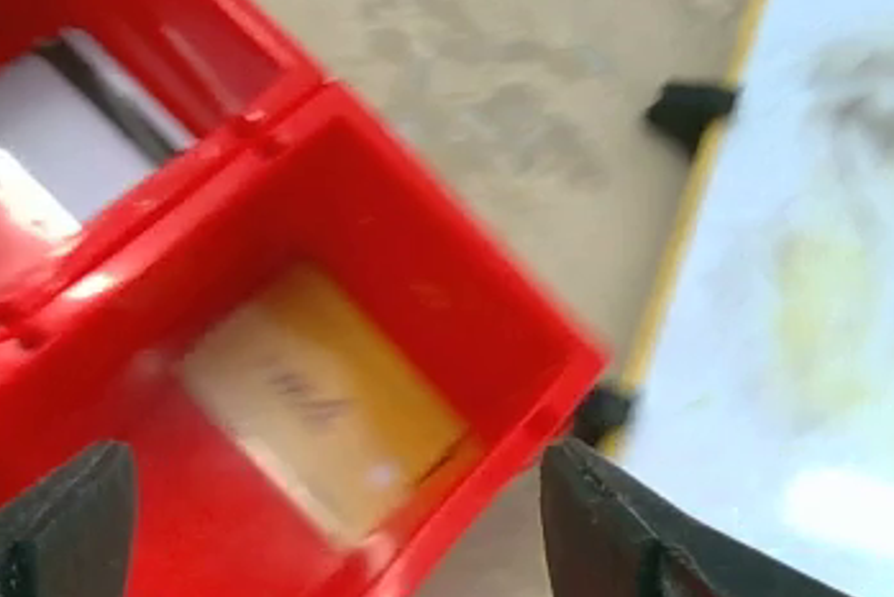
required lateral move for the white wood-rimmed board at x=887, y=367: Right.
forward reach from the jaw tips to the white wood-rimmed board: 12.6 centimetres.
